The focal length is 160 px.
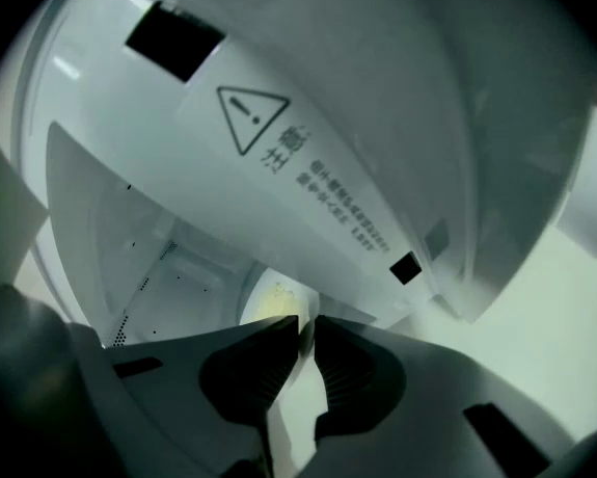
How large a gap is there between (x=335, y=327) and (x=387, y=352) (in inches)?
1.03

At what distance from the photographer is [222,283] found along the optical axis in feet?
1.21

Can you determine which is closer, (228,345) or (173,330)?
(228,345)

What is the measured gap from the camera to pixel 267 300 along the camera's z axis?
0.16 m

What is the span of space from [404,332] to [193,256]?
1.373 feet

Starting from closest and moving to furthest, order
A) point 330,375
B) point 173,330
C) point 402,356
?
point 402,356, point 330,375, point 173,330

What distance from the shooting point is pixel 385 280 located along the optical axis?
68 mm

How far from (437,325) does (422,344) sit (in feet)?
0.32

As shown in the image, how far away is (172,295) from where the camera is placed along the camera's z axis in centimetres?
26.0

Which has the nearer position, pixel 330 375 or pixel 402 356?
pixel 402 356

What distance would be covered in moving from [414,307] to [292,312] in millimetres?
96

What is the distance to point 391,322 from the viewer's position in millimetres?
106

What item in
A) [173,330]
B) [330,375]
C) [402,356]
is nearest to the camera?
[402,356]

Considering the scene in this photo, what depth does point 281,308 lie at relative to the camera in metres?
0.13

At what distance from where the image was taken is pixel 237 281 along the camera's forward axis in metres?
0.37

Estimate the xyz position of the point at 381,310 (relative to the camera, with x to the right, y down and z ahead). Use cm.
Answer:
(5.2, 4.5, 8.7)

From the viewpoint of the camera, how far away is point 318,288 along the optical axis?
65 millimetres

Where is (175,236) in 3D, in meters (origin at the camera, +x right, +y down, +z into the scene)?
(-0.275, -0.007, 0.306)

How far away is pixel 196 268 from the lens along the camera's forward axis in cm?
34.0

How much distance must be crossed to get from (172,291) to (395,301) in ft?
1.22

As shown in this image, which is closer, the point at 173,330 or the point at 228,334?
the point at 228,334

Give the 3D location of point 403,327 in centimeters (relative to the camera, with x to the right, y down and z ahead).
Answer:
(9.8, 8.4, 11.8)

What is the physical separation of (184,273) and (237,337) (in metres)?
0.35
